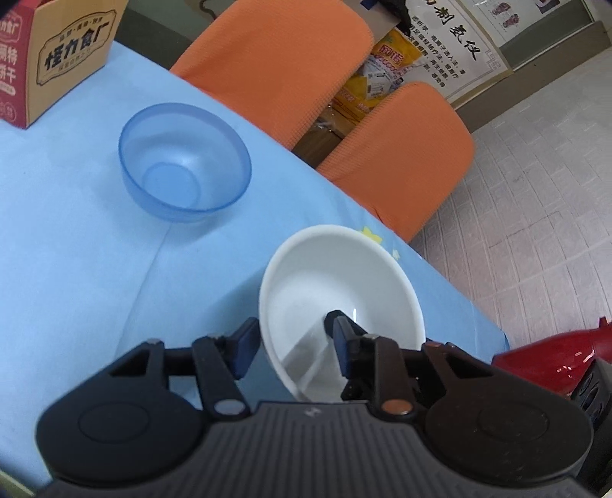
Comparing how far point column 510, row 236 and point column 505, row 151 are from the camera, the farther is point column 505, row 151.
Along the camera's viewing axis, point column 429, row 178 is 78 centimeters out.
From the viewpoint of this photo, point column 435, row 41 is 80 centimeters away.
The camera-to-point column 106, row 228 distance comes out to 15 centimeters.
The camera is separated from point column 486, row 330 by 52 centimeters.
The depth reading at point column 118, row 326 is 14 centimeters.
